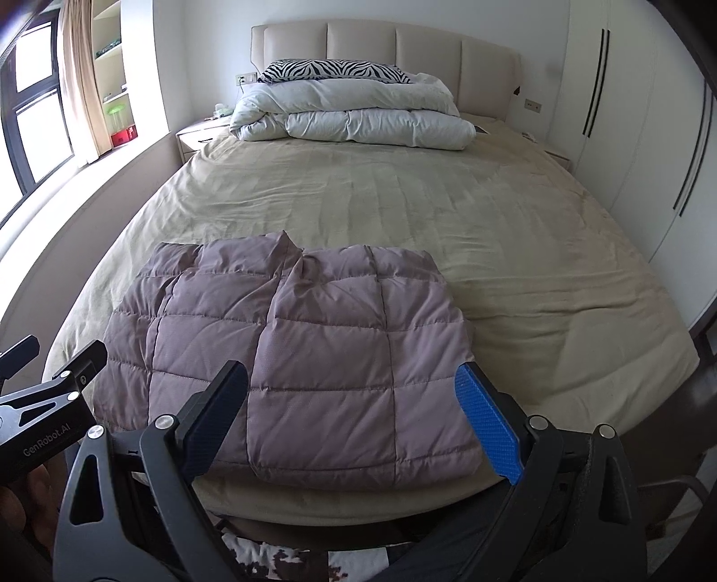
What depth would a depth sensor at the camera report for the surface at (310,511), in inches? Round it.
9
Is the surface at (246,303) nearer to the camera than the surface at (245,87), or the other way round?
surface at (246,303)
The surface at (463,207) is how far from the surface at (310,511), in inches? Round it.
28
does the surface at (463,207) exceed 54 inches in distance from the camera
Write 1 for yes and 0 for no.
0
Work out how far the surface at (267,516) is from the camera's viewpoint. Answer in inches. Round it.
9
Could you tell me how far apart the surface at (267,516) and the surface at (245,87) really are, in inches? Round it.
90
Is the surface at (419,103) nearer the camera than the surface at (279,444), or is it the reverse?
surface at (279,444)
